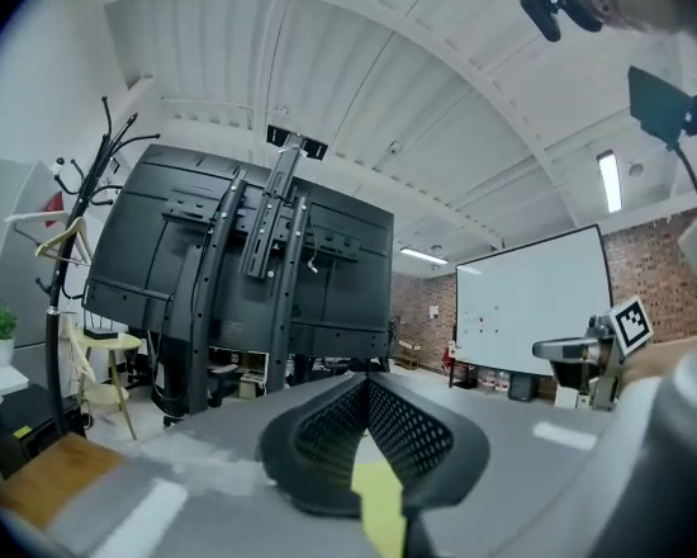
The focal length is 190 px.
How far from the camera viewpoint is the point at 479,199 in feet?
7.310

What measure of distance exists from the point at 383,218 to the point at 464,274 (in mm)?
1122

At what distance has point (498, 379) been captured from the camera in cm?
236.1

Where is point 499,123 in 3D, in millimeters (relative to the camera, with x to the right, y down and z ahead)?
(1355, -1412, 1139)

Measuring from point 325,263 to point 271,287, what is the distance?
21.2cm

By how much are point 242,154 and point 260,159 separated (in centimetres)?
30.2

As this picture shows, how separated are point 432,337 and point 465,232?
8.307 ft

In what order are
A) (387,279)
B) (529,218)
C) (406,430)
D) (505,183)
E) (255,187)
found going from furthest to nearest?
(529,218) > (505,183) > (387,279) > (255,187) > (406,430)

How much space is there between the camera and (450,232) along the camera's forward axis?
3.180 meters

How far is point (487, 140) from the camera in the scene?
4.451 feet

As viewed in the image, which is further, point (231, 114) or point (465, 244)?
point (465, 244)

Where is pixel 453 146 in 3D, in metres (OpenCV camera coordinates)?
(1.050, -1.352, 1.550)

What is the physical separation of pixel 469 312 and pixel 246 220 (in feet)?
5.445

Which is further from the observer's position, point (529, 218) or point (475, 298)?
point (529, 218)

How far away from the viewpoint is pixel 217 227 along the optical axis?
1.499ft

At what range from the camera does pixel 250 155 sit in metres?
1.972

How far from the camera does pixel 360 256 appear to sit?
2.535ft

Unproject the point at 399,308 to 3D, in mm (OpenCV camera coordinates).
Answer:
(1497, 880, 5455)

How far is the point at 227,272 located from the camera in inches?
21.07

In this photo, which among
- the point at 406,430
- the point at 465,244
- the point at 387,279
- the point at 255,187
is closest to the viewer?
the point at 406,430

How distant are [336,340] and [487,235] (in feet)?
11.383

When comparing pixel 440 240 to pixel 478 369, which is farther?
pixel 440 240

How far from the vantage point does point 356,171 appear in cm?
204.3
